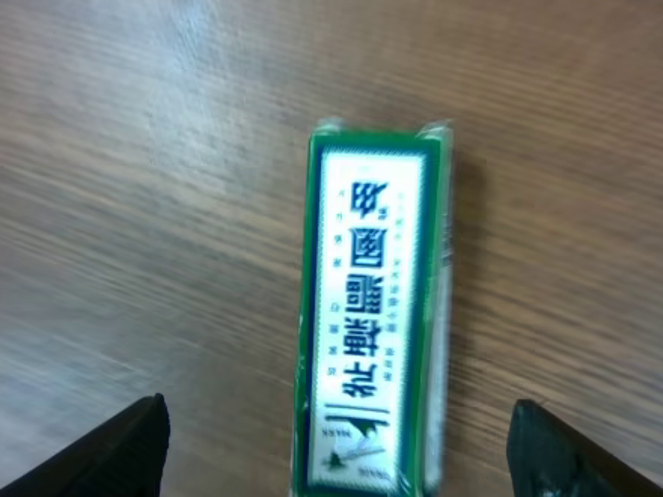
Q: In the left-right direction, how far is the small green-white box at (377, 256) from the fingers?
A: Right 0.9 cm.
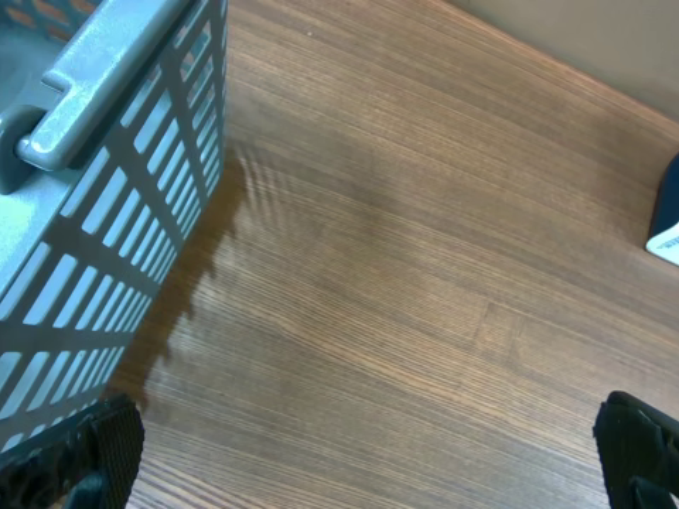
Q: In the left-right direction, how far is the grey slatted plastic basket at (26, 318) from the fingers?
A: Left 10.6 cm.
